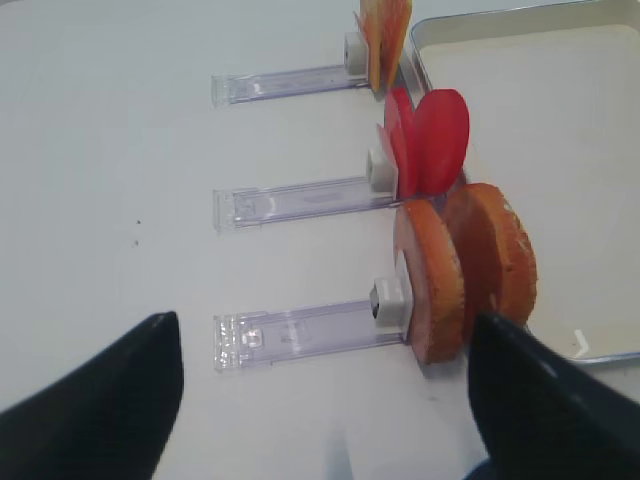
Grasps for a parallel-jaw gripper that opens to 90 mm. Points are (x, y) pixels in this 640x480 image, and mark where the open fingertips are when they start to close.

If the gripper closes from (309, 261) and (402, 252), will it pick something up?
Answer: No

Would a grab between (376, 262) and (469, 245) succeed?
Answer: Yes

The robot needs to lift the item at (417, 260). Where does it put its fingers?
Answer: [[390, 266], [462, 259]]

